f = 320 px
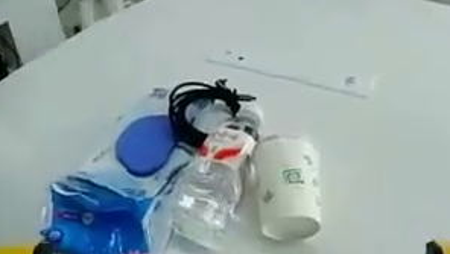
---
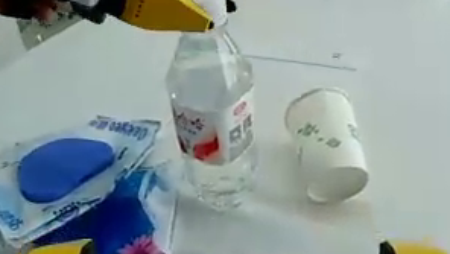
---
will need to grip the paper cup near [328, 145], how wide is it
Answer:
5.5 centimeters
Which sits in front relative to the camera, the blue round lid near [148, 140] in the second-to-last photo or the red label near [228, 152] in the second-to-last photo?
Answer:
the red label
